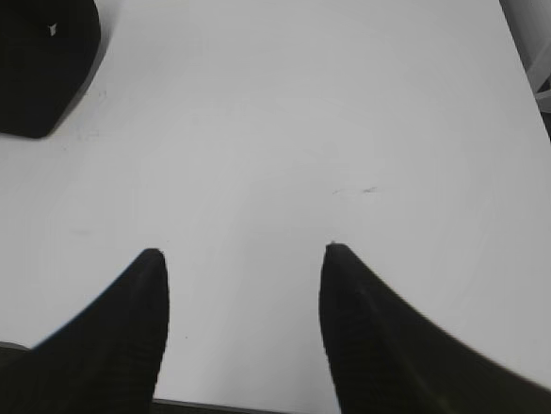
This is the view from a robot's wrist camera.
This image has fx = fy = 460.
in-plane offset from the tool axis to the black bag at pixel (24,34): left by 15 cm, up by 3 cm
forward distance from the jaw tips along the tool axis to the black bag at pixel (24,34): 25 cm
